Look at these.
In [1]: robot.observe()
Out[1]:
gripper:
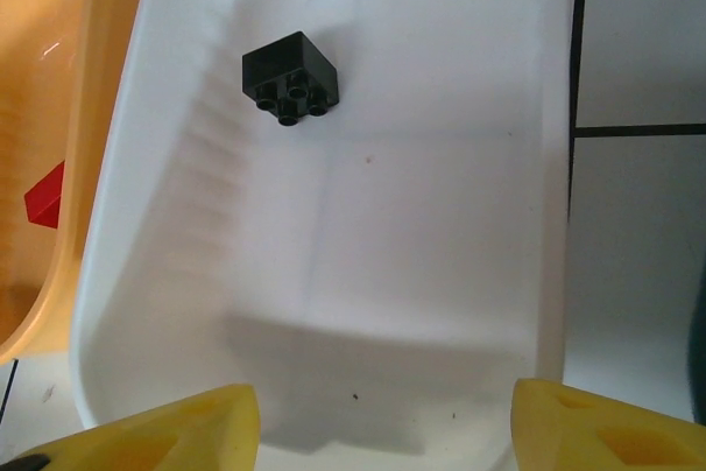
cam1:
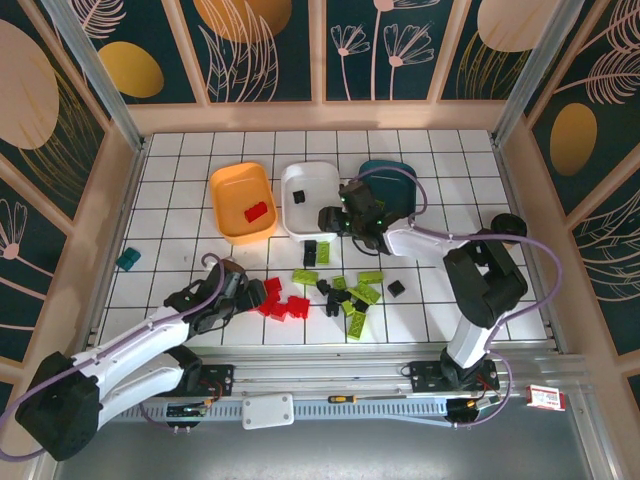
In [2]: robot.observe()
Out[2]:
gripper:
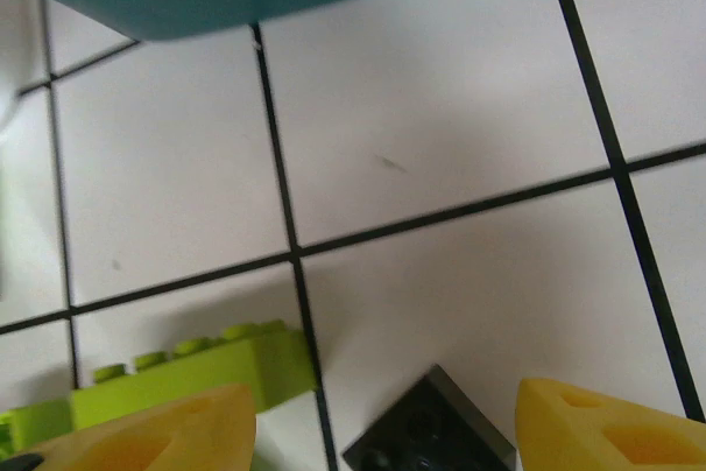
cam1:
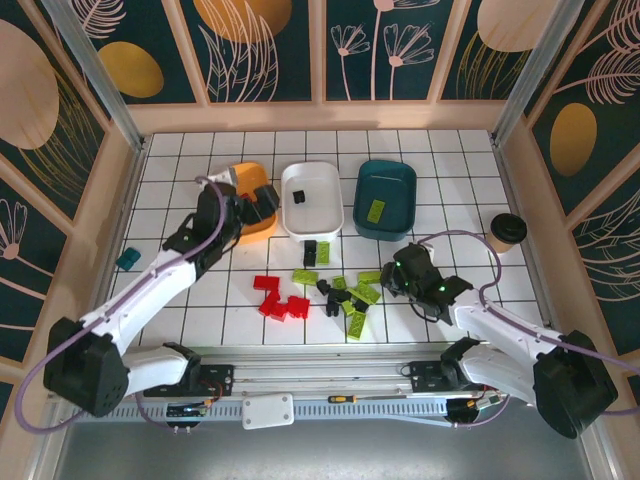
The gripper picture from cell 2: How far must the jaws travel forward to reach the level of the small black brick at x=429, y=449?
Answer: 1.0 centimeters
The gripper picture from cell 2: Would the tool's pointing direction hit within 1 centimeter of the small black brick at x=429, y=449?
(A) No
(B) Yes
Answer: A
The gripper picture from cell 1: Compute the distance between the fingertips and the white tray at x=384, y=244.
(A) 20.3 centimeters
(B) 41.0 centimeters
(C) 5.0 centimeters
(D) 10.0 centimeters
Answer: D
